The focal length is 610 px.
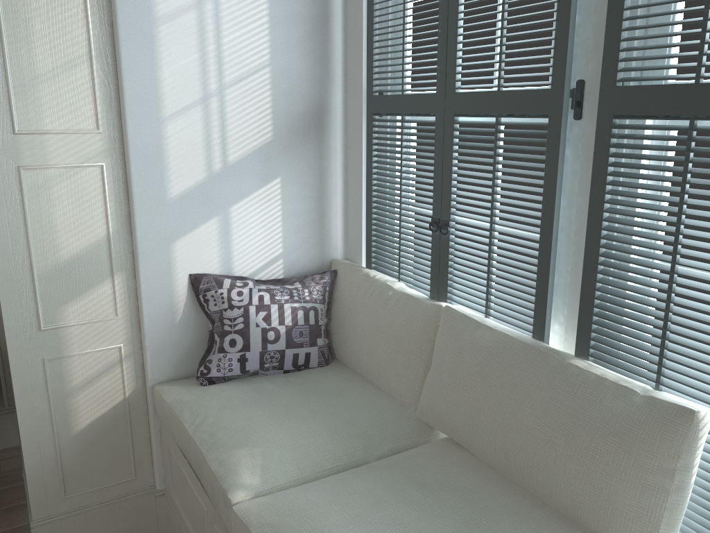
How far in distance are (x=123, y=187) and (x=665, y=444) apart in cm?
167

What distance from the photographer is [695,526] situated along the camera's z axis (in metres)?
1.27

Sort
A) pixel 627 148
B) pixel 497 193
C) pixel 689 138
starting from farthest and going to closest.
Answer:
pixel 497 193, pixel 627 148, pixel 689 138

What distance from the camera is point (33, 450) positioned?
6.59 ft

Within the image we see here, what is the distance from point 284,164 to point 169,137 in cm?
42

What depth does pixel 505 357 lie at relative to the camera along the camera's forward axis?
156 cm

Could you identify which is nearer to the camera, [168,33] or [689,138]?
[689,138]

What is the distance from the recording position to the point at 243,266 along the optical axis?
221 cm

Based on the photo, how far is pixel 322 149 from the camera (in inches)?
89.6

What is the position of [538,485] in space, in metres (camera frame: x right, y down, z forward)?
(0.42, 0.51, 1.42)

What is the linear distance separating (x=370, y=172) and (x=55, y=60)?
1.04m

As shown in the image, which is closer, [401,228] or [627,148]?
[627,148]

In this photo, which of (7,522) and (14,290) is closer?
(14,290)

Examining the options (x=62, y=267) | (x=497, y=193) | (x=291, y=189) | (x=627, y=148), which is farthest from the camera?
(x=291, y=189)

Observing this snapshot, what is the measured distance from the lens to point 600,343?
141cm

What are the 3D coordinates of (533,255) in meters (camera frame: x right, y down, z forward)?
(0.45, -0.03, 1.55)

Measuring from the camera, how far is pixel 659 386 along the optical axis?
1297 millimetres

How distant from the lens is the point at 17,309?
190 cm

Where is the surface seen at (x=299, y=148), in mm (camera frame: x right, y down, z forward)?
(-202, -428, 2227)

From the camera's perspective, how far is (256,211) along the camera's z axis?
2196mm

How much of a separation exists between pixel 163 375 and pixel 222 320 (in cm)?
30

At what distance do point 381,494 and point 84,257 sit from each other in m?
1.20

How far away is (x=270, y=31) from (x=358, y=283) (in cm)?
91
